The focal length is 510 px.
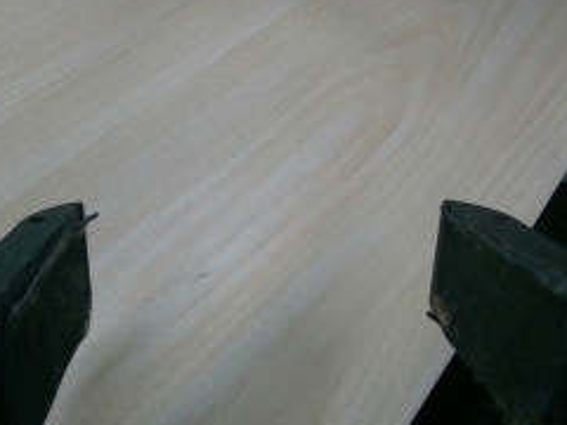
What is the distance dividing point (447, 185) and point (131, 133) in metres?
0.097

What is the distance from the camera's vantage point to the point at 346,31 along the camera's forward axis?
0.193 metres

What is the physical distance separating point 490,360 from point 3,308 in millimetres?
73

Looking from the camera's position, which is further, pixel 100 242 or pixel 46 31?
pixel 46 31

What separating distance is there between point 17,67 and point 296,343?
12.1 cm

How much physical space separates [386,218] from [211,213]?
50 millimetres

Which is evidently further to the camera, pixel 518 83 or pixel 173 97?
pixel 518 83

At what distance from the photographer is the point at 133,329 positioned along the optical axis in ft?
0.391

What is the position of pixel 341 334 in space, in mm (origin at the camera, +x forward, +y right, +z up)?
(130, 14, -30)

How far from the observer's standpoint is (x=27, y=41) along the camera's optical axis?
0.160 meters

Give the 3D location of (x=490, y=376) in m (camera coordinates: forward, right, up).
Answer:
(0.086, 0.032, -0.026)

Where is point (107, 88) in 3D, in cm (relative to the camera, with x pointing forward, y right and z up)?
(15.6, -5.6, 3.9)

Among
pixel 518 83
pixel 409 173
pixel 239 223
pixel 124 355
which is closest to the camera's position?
pixel 124 355

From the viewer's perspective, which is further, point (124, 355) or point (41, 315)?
point (124, 355)

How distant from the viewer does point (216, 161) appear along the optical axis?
150 mm

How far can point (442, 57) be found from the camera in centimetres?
19.6

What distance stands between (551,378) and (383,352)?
60 millimetres

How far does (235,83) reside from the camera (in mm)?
168

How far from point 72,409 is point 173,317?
3.0 cm

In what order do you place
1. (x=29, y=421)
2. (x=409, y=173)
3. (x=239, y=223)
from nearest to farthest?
1. (x=29, y=421)
2. (x=239, y=223)
3. (x=409, y=173)

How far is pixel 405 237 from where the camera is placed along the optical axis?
150 millimetres

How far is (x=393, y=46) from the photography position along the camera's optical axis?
0.194 metres

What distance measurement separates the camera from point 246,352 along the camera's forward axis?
0.401 ft
